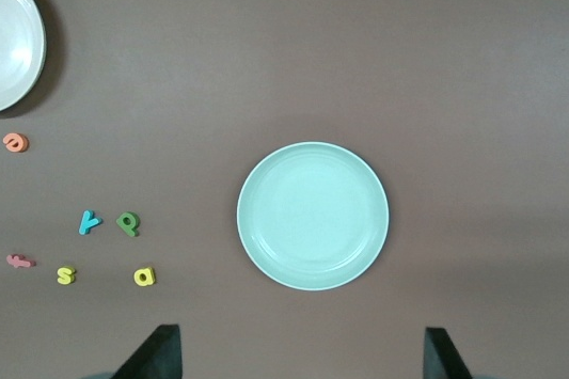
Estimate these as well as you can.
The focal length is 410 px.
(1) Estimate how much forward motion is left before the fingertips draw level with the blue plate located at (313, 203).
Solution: approximately 40 cm
